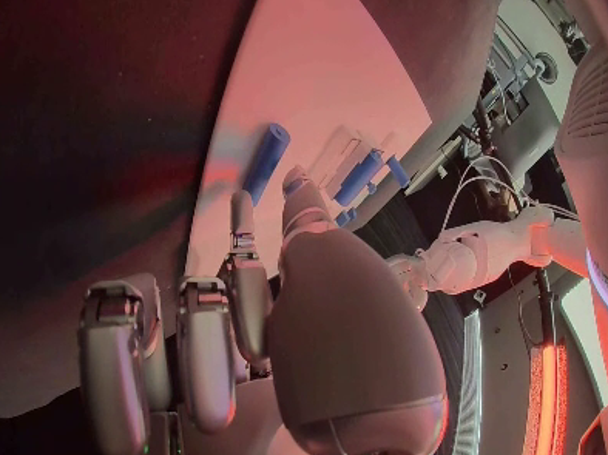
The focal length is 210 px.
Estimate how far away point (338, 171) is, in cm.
19.0
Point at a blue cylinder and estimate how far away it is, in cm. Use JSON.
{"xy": [372, 164], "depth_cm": 18.4}
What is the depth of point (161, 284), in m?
0.183
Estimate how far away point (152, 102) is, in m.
0.067
